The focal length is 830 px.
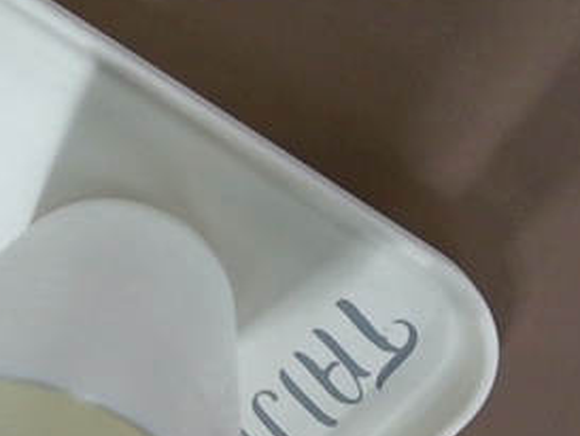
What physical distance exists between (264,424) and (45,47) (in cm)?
11.4

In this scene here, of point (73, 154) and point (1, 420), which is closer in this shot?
point (1, 420)

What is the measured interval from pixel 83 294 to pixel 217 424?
0.03m

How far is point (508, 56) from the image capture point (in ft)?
0.59

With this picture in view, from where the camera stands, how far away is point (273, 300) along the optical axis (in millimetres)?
205

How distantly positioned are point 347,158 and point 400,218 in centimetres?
2.0

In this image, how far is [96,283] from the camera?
14.8 centimetres

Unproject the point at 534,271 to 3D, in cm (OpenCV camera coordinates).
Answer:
(6.0, 1.3, 20.3)

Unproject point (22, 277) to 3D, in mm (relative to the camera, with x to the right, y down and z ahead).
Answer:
(-49, 11, 148)

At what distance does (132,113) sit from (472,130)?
3.00 inches

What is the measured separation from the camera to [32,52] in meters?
0.18

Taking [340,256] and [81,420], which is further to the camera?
[340,256]

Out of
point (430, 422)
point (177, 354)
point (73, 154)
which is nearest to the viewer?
point (177, 354)

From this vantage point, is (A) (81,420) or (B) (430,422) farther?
(B) (430,422)

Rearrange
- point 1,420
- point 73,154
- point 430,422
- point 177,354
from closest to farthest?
1. point 177,354
2. point 1,420
3. point 73,154
4. point 430,422

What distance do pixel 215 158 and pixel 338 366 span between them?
0.215ft

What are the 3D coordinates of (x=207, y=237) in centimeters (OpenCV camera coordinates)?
(-2.0, 0.5, 19.8)

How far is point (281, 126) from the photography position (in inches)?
7.41

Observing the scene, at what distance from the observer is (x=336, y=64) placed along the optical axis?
0.18m

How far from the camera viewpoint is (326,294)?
0.20m

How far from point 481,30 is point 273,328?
8.7cm

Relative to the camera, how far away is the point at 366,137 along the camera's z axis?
0.620 feet

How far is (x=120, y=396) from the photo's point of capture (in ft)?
0.39
